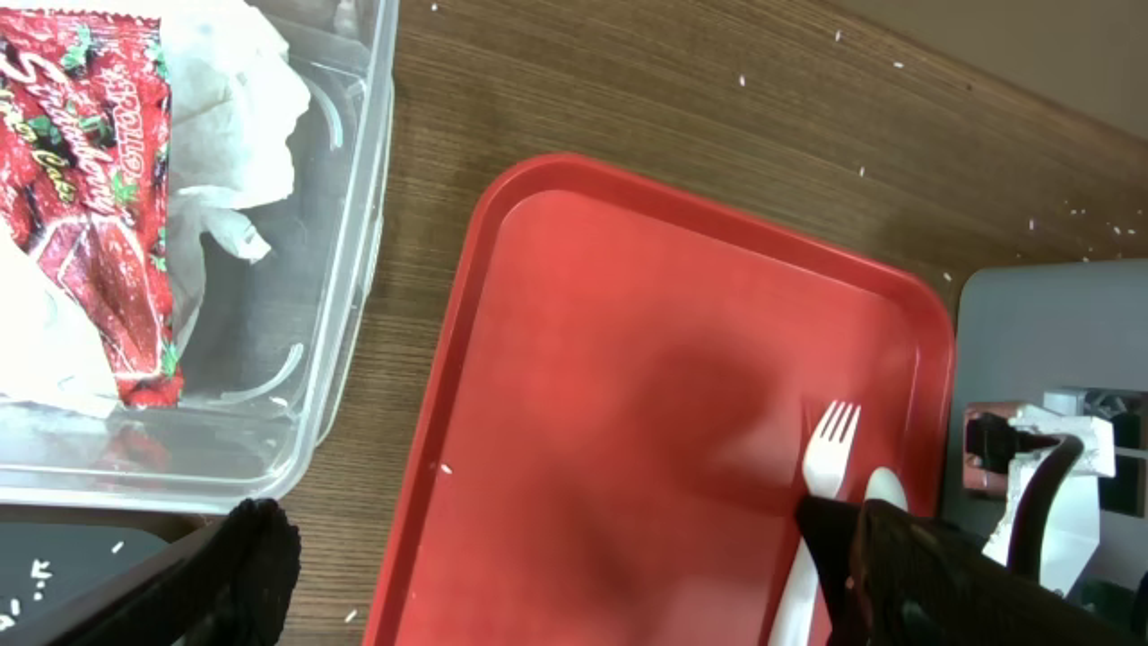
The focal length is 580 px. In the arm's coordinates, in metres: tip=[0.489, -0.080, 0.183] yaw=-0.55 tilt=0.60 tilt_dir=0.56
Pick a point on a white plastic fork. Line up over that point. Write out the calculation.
White plastic fork: pixel (831, 442)
Where the gripper would land: (456, 422)
Gap right in the picture ≈ 0.210 m
Gap up in the picture ≈ -0.015 m
Picture right, in the arm's axes = (cos(yaw), sin(yaw)) = (cos(-0.55), sin(-0.55)) = (0.853, -0.523)
Picture up, in the arm's axes = (-sin(yaw), cos(yaw)) = (0.523, 0.853)
Move = gap right · picture right + gap up · picture up = 0.210 · (0.853, -0.523) + (-0.015) · (0.523, 0.853) = (0.171, -0.123) m
New position = tip + move = (0.489, -0.080) + (0.171, -0.123) = (0.660, -0.203) m
Length of the move = √(0.171² + (-0.123)²) = 0.211 m
Lined up before moving (within 0.02 m)? 0.211 ≥ 0.02, so no
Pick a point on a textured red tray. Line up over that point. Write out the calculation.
Textured red tray: pixel (664, 329)
Where the gripper would land: (456, 422)
Gap right in the picture ≈ 0.108 m
Gap up in the picture ≈ 0.048 m
Picture right, in the arm's axes = (cos(yaw), sin(yaw)) = (cos(-0.55), sin(-0.55)) = (0.853, -0.523)
Picture up, in the arm's axes = (-sin(yaw), cos(yaw)) = (0.523, 0.853)
Move = gap right · picture right + gap up · picture up = 0.108 · (0.853, -0.523) + 0.048 · (0.523, 0.853) = (0.117, -0.016) m
New position = tip + move = (0.489, -0.080) + (0.117, -0.016) = (0.606, -0.096) m
Length of the move = √(0.117² + (-0.016)²) = 0.118 m
Lined up before moving (within 0.02 m)? 0.118 ≥ 0.02, so no
